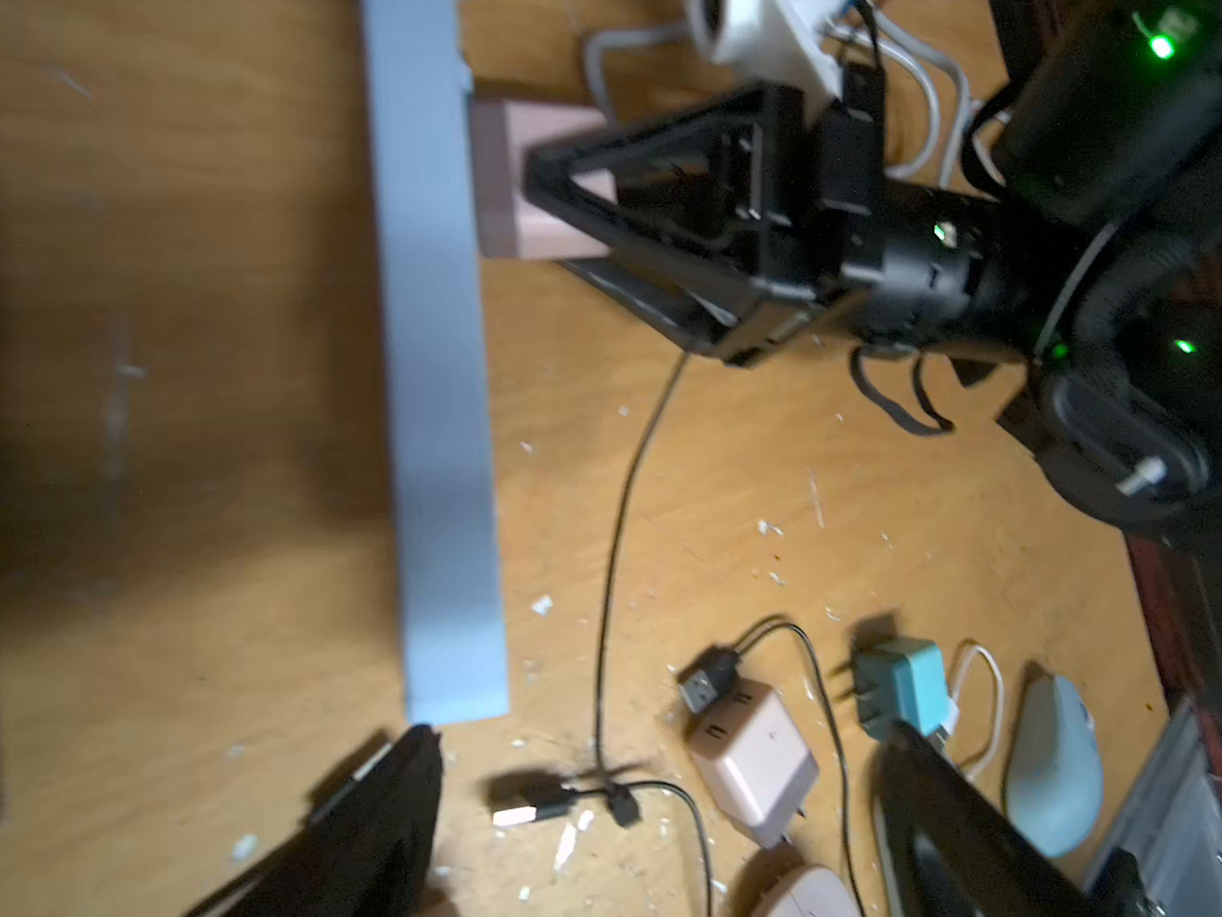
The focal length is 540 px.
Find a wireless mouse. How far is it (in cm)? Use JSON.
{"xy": [1054, 785], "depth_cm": 33.4}
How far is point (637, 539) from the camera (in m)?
0.23
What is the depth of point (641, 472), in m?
0.24
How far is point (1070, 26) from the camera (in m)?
0.15
